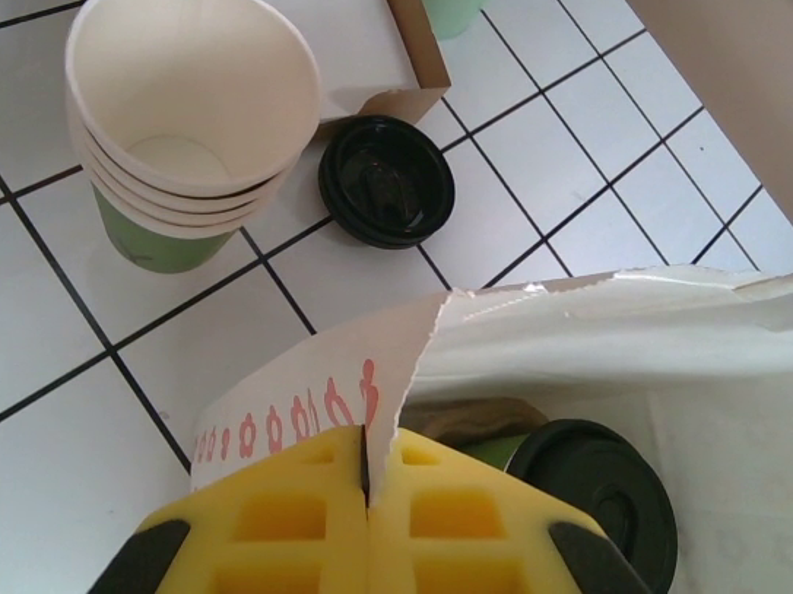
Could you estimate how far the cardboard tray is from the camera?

41.3 centimeters.

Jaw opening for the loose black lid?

9.1 centimeters.

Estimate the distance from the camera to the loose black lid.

38.6 centimeters.

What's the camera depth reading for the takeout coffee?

24.0 centimeters.

